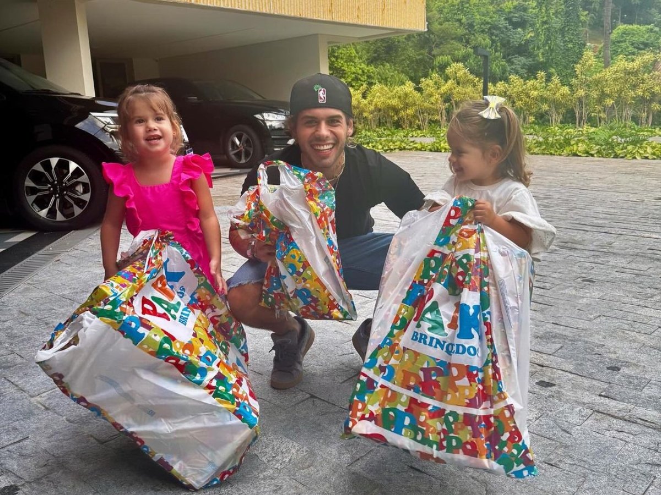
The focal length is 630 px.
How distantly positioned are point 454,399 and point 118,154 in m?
5.14

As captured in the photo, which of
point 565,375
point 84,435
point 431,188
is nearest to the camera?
point 84,435

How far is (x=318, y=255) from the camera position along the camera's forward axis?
2.32m

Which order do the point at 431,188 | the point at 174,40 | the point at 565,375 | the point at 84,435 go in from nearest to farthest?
the point at 84,435 < the point at 565,375 < the point at 431,188 < the point at 174,40

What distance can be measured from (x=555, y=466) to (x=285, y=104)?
10.1m

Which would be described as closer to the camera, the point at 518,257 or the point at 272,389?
the point at 518,257

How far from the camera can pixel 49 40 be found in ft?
30.7

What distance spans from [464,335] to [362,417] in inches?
16.0

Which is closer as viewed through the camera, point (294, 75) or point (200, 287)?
point (200, 287)

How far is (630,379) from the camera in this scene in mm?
2779

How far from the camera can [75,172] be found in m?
6.06

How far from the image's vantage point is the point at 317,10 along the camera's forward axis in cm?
1262

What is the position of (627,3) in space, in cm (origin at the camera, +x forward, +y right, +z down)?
(5344, 2523, -2078)

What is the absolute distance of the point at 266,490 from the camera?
204 cm

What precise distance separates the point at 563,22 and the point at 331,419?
1748 inches

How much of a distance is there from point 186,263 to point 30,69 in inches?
697

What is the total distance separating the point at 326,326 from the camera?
3598 millimetres

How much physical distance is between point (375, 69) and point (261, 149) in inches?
994

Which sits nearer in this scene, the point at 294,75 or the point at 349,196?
the point at 349,196

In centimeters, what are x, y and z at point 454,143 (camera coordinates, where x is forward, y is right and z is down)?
(225, 44, -37)

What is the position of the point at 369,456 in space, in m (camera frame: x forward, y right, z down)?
(2.23, 0.14, 0.74)

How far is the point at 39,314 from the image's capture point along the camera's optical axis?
378 centimetres

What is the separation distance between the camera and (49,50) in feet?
30.7
